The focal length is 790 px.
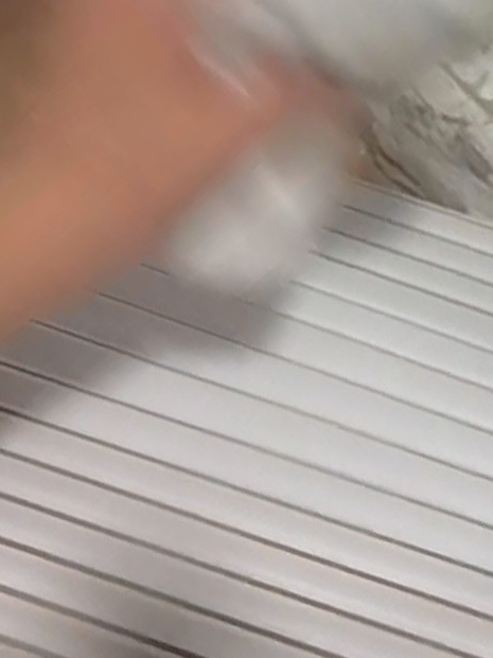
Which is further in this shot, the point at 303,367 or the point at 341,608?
the point at 303,367

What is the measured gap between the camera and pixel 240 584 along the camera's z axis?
1.143ft

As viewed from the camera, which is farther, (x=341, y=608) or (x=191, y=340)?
(x=191, y=340)

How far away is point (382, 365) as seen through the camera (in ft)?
1.341

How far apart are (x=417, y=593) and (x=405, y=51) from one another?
223 mm

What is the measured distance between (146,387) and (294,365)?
76mm

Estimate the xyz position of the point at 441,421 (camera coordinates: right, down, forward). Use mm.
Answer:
(100, 48, 394)

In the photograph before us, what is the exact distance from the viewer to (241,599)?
0.345 meters

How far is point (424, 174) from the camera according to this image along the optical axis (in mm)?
473

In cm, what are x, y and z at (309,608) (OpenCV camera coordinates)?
(2.8, 12.7, 34.0)

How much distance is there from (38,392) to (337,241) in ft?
0.557

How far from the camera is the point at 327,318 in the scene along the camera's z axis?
0.414 m

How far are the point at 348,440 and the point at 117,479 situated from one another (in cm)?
11.6

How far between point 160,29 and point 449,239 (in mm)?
239

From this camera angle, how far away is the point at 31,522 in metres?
0.367

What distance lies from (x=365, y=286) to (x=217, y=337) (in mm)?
82

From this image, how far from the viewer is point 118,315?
1.310 feet

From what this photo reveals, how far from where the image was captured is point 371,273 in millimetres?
420

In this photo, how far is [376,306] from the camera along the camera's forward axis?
16.43 inches

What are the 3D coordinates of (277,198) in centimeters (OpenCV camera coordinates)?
(1.1, -4.4, 28.7)
